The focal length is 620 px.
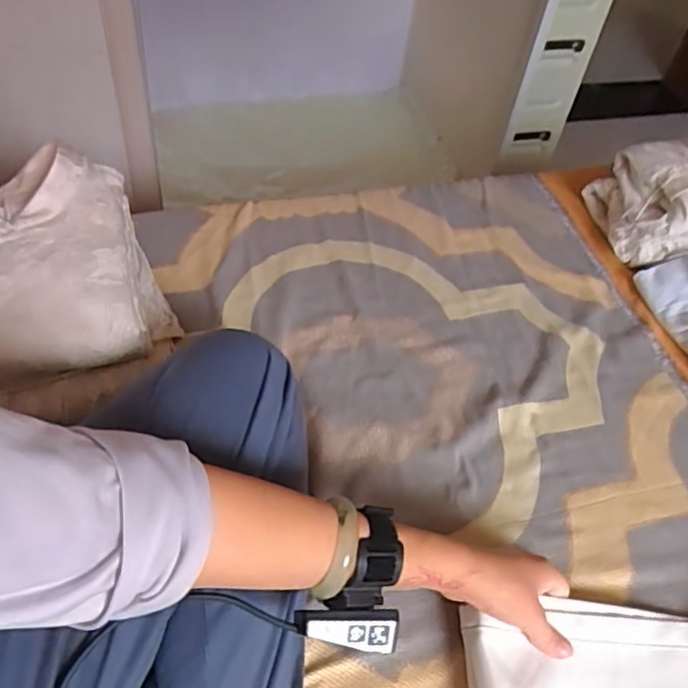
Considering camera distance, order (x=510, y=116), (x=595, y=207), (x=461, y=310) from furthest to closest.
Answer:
(x=510, y=116)
(x=595, y=207)
(x=461, y=310)

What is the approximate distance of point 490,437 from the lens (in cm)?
64.0

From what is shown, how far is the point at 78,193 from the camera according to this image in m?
0.637

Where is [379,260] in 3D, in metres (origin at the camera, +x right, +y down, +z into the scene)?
(0.045, -0.105, 0.806)

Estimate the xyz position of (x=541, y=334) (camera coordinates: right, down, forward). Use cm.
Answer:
(23.5, -1.0, 75.1)

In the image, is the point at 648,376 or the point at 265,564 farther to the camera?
the point at 648,376

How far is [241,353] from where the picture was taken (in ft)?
1.661

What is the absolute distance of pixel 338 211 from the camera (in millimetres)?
867

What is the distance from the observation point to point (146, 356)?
61.2 cm

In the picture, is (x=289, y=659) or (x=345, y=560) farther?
(x=289, y=659)

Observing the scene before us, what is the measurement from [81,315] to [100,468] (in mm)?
292

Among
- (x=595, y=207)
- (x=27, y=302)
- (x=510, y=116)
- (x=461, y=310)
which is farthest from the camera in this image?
(x=510, y=116)

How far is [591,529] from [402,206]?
0.497m

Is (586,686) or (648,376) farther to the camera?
(648,376)

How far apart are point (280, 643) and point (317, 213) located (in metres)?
0.578

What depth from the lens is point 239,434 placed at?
460 millimetres

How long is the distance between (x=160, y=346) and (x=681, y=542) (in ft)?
1.770

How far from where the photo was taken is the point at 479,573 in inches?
17.42

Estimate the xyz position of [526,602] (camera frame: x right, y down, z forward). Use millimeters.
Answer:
(137, 195, 458)

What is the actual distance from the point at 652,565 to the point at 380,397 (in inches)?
11.83

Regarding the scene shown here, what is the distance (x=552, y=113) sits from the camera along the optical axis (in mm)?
1553

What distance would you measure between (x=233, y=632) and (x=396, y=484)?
0.716ft

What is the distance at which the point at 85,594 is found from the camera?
0.309 m
